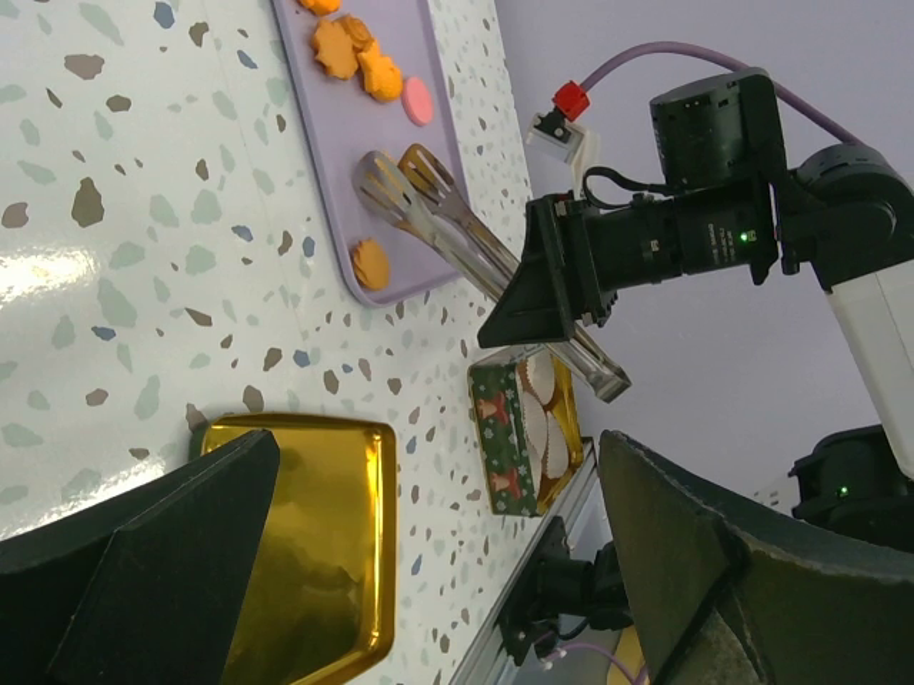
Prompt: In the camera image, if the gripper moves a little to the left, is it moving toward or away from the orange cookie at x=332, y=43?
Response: toward

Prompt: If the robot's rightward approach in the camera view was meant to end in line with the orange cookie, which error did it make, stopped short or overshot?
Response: overshot

